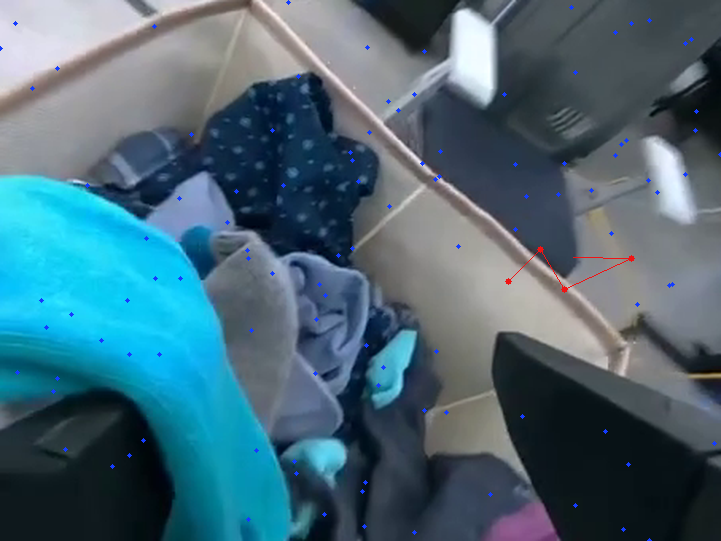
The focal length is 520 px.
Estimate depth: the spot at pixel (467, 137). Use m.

1.51 m

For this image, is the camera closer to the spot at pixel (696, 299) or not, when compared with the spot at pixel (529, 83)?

nope

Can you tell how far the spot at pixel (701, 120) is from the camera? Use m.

3.38 m

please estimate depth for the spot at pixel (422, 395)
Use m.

0.31 m

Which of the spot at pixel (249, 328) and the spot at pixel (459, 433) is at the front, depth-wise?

the spot at pixel (249, 328)

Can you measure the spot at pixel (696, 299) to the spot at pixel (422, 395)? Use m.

3.51 m

